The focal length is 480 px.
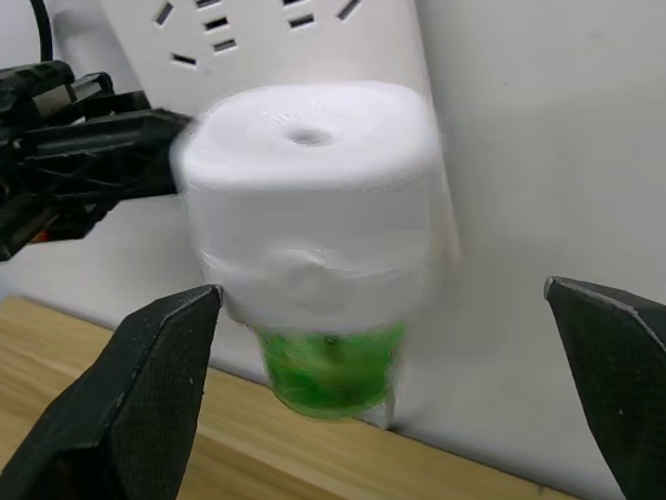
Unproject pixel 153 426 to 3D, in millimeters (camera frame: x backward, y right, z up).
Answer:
(-69, -26, -26)

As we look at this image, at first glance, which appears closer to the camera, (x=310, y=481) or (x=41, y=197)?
(x=41, y=197)

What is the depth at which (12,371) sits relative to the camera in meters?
0.450

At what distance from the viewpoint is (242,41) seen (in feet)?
0.457

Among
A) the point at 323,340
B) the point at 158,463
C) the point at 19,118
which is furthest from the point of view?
the point at 19,118

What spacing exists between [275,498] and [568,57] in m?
0.302

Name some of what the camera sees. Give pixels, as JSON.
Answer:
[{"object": "translucent green liquid bottle", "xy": [329, 372]}]

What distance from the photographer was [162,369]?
0.073 metres

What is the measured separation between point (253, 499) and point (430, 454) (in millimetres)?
121

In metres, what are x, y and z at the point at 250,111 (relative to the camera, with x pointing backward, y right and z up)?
(-0.116, -0.020, 0.034)

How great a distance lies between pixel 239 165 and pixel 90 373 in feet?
0.143

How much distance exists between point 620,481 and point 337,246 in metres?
0.062

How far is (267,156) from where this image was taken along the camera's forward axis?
0.302 feet

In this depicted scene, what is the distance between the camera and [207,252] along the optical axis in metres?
0.098

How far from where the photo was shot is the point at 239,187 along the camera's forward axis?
88 millimetres

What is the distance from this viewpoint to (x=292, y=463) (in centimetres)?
32.6

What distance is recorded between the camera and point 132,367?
6.7cm

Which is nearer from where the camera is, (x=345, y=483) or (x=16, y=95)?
(x=16, y=95)
